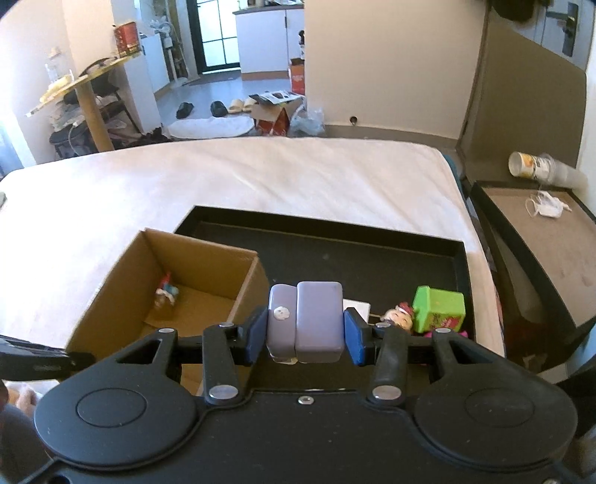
> What distance separates the green cube at <440, 309> from the grey-purple block at <306, 322>?
(A) 7 in (B) 4 in
(A) 7 in
> Hey, which is nearer the camera, pixel <260, 47> or the open cardboard box at <209, 261>?
(A) pixel <260, 47> (B) the open cardboard box at <209, 261>
(B) the open cardboard box at <209, 261>
> What's the camera depth reading for the black tray at <335, 238>?
(A) 14 in (B) 3 in (C) 7 in
(A) 14 in
> What's the extra depth of the yellow side table at <89, 108> beyond the small red-topped toy at <167, 292>?
(A) 17 in (B) 10 in (C) 29 in
(A) 17 in
> Tell me: the grey-purple block at <306, 322> or pixel <167, 267>, which is nearer the camera?
(A) the grey-purple block at <306, 322> (B) pixel <167, 267>
(A) the grey-purple block at <306, 322>
